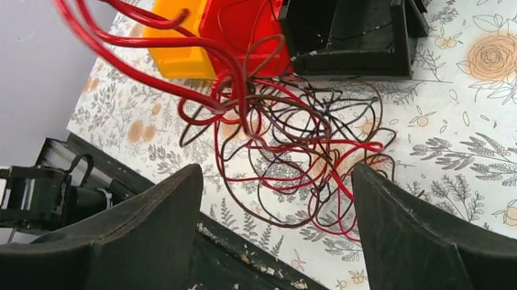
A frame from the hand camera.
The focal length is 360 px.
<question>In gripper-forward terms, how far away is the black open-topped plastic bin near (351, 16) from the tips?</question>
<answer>261 mm.</answer>
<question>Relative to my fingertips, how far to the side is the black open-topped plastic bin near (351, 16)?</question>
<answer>78 mm to the right.</answer>
